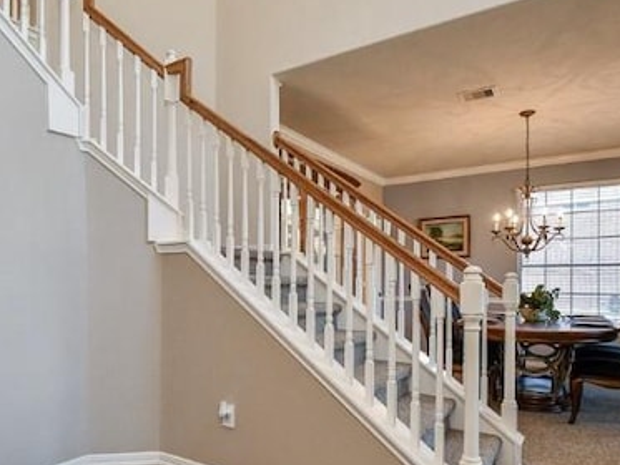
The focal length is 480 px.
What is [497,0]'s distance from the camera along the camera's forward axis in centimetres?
314

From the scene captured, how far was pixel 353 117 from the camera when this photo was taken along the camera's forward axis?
16.3ft

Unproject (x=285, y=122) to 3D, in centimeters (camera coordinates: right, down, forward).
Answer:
(-29, -112, 510)

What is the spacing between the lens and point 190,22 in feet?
14.2

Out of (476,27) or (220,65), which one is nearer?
(476,27)

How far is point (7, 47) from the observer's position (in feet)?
8.05

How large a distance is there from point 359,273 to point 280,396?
964 mm

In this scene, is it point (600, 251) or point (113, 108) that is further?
point (600, 251)

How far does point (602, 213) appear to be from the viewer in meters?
6.58

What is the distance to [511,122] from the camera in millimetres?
5311

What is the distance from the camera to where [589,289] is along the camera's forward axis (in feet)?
21.5

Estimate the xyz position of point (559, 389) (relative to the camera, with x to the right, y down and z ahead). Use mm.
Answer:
(2102, 1368, 4410)

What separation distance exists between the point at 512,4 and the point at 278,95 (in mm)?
1746

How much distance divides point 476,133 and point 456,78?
1677 mm

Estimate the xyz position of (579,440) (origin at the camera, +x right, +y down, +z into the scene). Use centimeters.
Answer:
(184, 146, 355)

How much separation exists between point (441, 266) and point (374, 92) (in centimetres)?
245

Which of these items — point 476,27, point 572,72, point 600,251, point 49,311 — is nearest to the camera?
point 49,311

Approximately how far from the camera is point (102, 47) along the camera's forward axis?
2.89m

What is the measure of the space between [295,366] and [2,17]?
2.37 metres

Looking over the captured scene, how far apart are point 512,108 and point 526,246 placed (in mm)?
1463

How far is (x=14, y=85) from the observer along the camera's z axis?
2.47m

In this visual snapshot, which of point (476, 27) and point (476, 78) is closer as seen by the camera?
point (476, 27)

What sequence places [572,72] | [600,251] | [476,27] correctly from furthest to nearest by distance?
[600,251] → [572,72] → [476,27]
